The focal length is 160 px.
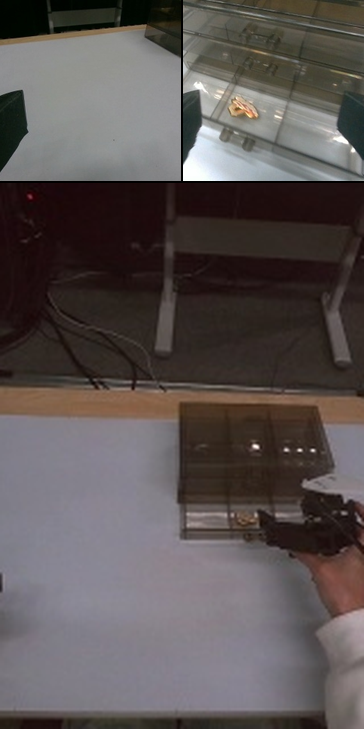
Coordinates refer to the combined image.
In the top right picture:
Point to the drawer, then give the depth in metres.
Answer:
(274, 127), 0.184 metres

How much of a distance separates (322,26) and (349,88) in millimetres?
67

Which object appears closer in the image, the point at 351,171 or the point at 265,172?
the point at 351,171

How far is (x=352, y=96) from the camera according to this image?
0.09 metres

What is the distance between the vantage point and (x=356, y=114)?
0.279 feet

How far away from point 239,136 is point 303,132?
7.0 centimetres

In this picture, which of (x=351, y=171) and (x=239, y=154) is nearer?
(x=351, y=171)

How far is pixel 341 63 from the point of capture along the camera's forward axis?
0.459 ft

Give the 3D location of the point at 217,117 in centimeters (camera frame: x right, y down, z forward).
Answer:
(-6.5, 3.1, 18.3)

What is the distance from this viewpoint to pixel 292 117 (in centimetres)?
19.3

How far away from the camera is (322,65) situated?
5.80 inches

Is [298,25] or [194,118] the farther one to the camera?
[298,25]

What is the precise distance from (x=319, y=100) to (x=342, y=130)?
0.11 meters

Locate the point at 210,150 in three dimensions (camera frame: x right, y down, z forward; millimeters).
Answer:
(-66, 63, 165)

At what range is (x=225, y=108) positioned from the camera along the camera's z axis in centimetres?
19.2

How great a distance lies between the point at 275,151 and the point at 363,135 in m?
0.10

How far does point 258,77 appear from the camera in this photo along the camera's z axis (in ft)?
0.69

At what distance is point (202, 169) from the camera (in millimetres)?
154
